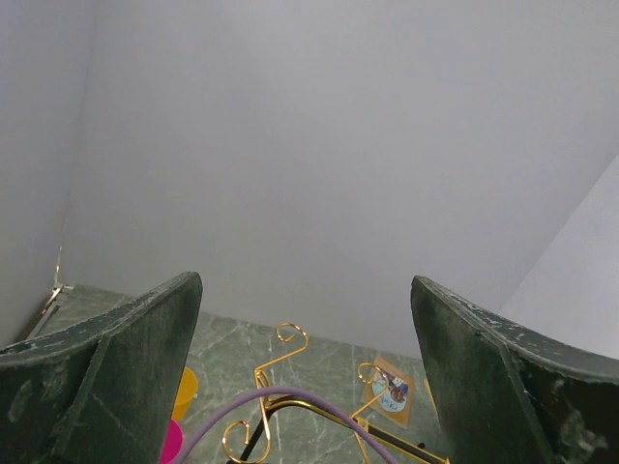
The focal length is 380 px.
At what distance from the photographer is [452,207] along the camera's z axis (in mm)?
959

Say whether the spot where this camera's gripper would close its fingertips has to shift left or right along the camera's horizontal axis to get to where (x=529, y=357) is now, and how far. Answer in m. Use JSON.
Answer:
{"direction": "right", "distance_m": 0.042}

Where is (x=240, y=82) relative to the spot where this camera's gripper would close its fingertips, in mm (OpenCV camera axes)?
(-137, -323, 604)

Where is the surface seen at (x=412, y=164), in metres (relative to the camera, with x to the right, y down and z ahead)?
(0.244, -0.164, 0.888)

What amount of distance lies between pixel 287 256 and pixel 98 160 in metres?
0.479

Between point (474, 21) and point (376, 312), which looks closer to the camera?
point (474, 21)

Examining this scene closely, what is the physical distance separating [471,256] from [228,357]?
69.8 cm

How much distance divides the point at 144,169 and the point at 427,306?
0.808m

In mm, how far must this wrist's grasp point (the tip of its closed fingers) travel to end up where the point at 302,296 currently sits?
902

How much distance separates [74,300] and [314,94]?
71.9 centimetres

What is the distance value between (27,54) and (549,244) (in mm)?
1218

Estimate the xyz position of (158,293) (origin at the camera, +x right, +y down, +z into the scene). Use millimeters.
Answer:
(-47, 18, 117)

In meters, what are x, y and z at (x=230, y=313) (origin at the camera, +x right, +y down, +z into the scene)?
(-0.213, 0.216, 1.034)

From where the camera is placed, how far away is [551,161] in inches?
36.64

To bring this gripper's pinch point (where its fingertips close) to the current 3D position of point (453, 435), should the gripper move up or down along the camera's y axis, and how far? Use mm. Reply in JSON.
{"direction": "down", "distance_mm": 38}

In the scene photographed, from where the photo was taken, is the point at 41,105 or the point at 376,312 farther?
the point at 376,312

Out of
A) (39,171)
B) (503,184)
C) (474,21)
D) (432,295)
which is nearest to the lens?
(432,295)

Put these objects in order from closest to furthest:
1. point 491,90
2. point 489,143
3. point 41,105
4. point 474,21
point 41,105, point 474,21, point 491,90, point 489,143

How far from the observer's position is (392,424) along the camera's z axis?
92.5 cm

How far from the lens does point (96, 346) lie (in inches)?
3.12

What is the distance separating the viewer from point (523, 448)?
0.237 ft

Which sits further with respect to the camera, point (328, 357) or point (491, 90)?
point (328, 357)

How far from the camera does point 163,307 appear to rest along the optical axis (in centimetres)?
11.1

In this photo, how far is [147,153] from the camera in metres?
0.798

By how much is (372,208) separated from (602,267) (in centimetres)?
57.1

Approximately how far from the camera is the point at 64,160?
0.723 metres

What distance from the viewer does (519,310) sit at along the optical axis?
1.080m
